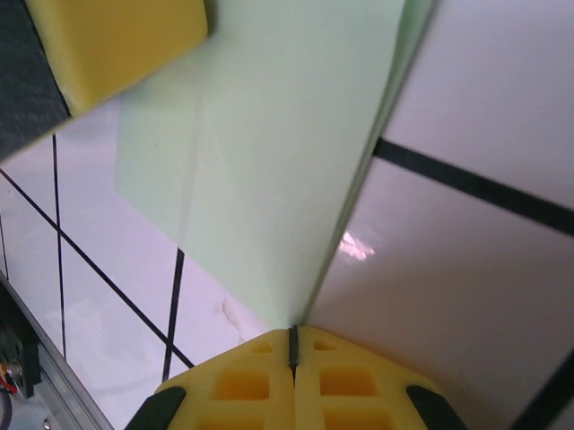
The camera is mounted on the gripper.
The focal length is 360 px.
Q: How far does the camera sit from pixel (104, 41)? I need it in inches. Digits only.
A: 2.7
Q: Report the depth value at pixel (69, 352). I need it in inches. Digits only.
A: 8.7
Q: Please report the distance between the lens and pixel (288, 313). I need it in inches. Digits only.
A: 3.8
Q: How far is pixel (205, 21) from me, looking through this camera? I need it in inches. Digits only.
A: 3.5
